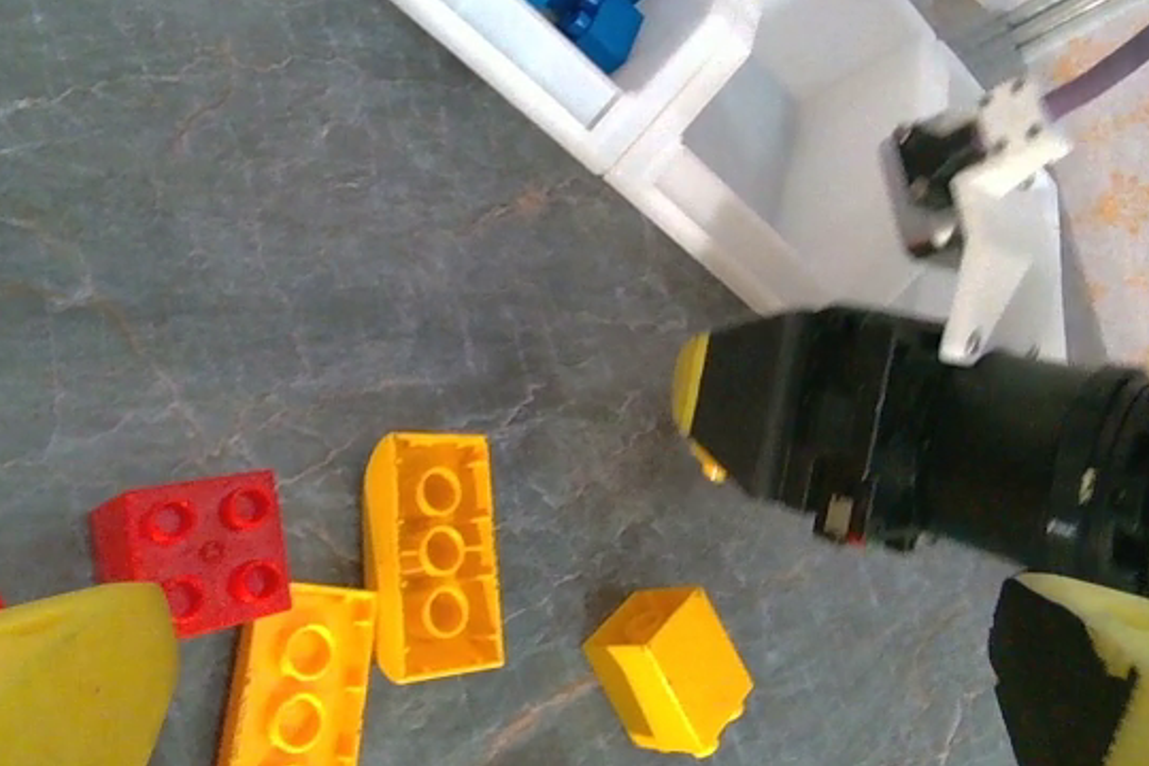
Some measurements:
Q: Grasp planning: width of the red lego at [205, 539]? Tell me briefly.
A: Probably around 4.3 cm.
